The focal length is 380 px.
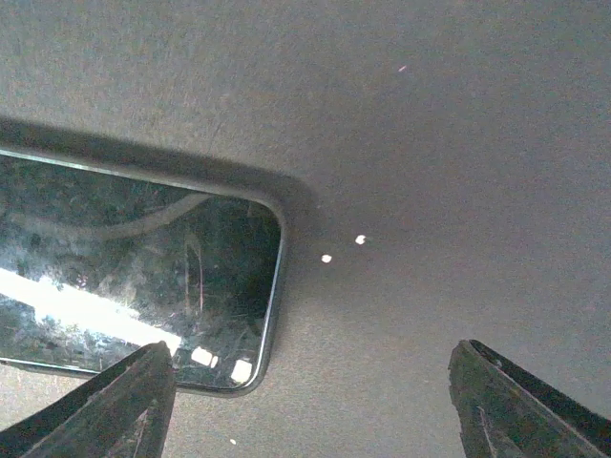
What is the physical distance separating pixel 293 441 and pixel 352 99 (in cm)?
13.1

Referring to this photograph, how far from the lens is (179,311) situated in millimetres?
127

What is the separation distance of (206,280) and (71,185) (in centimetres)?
5.3

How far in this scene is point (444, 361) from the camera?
0.14 metres

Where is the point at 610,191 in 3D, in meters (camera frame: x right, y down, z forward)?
(0.112, -0.014, 0.134)

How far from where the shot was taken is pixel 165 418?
0.09 meters

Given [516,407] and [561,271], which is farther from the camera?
[561,271]

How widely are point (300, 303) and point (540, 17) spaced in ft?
0.42

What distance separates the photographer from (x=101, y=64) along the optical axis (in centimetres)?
12.0

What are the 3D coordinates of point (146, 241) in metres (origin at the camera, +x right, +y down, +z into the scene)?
(-0.051, 0.004, 0.123)

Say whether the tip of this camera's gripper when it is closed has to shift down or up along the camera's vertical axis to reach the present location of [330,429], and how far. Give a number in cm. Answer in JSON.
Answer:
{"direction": "down", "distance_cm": 4.6}

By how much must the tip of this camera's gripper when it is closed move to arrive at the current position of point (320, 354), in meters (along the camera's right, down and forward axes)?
(0.004, 0.014, 0.046)

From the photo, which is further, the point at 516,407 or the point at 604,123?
the point at 604,123

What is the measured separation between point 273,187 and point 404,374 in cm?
8.7

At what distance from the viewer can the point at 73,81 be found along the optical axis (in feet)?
0.40

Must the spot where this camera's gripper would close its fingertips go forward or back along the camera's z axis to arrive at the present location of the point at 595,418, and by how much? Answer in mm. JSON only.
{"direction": "back", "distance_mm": 38}

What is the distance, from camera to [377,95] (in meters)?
0.12

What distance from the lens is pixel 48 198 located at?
0.12 meters

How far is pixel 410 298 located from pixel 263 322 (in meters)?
0.06

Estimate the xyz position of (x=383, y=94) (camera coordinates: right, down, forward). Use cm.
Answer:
(2.7, -4.5, 12.5)

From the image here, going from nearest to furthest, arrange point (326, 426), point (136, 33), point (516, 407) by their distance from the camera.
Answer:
1. point (516, 407)
2. point (136, 33)
3. point (326, 426)

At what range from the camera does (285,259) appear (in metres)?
0.13

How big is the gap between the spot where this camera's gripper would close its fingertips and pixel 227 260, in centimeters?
4.6

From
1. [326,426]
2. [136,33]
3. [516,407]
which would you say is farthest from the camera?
[326,426]

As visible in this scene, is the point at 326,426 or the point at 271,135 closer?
the point at 271,135

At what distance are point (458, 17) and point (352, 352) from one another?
0.12 m

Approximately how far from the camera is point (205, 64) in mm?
121
